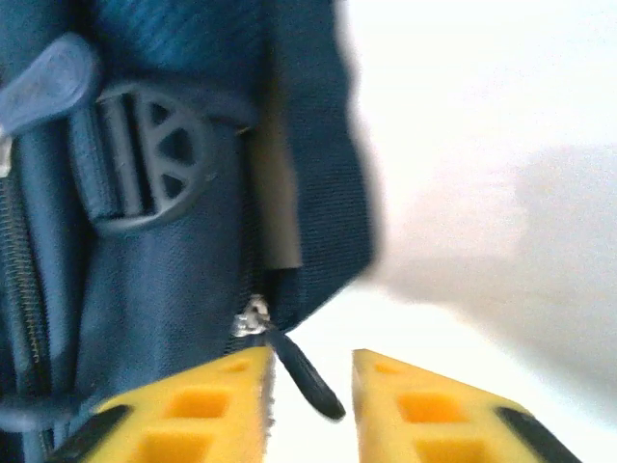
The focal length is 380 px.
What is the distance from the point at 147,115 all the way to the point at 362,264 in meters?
0.074

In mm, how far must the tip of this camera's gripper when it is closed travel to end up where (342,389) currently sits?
41

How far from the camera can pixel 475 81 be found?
0.318 feet

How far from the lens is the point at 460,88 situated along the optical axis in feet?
0.325

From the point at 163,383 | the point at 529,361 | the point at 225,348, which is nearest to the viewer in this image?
the point at 163,383

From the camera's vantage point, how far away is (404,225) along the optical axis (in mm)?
110

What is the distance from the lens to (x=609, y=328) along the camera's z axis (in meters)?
0.084

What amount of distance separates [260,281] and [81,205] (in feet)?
0.199

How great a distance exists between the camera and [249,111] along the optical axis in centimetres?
11.2

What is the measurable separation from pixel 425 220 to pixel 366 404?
0.055 meters

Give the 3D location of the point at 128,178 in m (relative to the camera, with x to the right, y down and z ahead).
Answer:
(-0.050, -0.015, 0.106)

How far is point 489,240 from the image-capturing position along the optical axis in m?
0.098

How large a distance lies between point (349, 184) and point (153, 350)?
75 mm

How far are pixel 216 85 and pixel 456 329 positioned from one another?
95mm

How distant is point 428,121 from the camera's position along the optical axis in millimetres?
104

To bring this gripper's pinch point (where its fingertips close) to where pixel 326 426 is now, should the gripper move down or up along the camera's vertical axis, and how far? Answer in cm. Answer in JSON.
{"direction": "down", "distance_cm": 3.6}

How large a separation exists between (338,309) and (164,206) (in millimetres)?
64

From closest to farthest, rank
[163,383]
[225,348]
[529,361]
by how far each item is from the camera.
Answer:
[163,383] → [529,361] → [225,348]

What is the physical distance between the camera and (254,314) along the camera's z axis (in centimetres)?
12.1

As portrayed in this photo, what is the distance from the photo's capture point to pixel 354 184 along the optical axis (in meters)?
0.114

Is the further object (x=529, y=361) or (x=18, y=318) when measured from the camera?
(x=18, y=318)

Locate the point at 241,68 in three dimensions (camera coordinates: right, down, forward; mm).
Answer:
(-19, -47, 108)

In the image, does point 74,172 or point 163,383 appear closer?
point 163,383

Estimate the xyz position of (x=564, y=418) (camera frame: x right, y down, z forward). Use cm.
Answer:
(6.4, 4.6, 9.3)

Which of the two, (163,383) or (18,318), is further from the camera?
(18,318)

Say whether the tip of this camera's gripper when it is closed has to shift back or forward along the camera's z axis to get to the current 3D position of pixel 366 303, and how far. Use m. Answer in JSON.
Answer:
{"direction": "forward", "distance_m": 0.027}

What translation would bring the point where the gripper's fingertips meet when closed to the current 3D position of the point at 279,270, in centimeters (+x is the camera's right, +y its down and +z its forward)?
(-1.0, -2.1, 2.9)
